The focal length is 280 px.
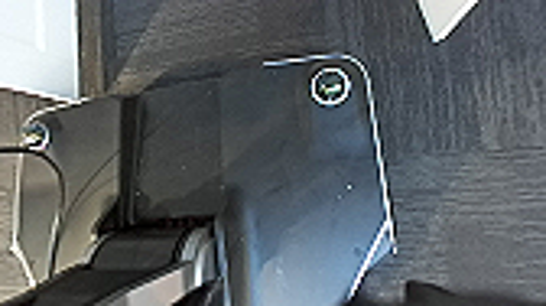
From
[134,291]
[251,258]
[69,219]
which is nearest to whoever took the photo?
[134,291]

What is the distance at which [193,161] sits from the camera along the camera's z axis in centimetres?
49.8

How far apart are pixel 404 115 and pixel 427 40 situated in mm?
177

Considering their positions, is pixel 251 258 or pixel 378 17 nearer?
pixel 251 258

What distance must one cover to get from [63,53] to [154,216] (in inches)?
21.66

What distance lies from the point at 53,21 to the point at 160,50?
0.26 m

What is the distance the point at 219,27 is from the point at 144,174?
455 mm

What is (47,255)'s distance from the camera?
50.9 centimetres

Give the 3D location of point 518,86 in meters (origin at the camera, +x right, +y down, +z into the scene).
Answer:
(0.542, -0.148, 0.603)

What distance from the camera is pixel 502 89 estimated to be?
60.9 centimetres

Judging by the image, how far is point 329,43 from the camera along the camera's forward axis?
2.278ft

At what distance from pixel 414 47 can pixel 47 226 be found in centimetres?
84.6

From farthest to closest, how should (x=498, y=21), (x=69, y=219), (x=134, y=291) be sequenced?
(x=498, y=21) > (x=69, y=219) > (x=134, y=291)

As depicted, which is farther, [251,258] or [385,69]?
[385,69]

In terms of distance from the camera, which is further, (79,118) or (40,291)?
(79,118)

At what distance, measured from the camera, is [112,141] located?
0.51 m

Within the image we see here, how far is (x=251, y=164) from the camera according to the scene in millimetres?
441

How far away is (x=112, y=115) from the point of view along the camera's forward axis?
51.6cm

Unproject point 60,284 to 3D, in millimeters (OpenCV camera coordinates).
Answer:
(-234, 147, 321)

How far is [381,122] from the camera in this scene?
0.66m

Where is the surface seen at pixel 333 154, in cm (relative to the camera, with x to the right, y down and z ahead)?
(9.9, -0.1, 41.4)

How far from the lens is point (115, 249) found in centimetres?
39.2

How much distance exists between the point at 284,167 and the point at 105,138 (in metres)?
0.33
